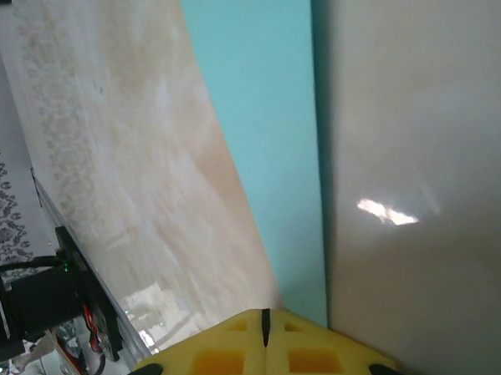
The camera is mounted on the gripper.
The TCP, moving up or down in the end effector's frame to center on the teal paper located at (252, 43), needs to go 0.07 m up.
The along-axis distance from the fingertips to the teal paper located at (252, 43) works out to 0.01 m.
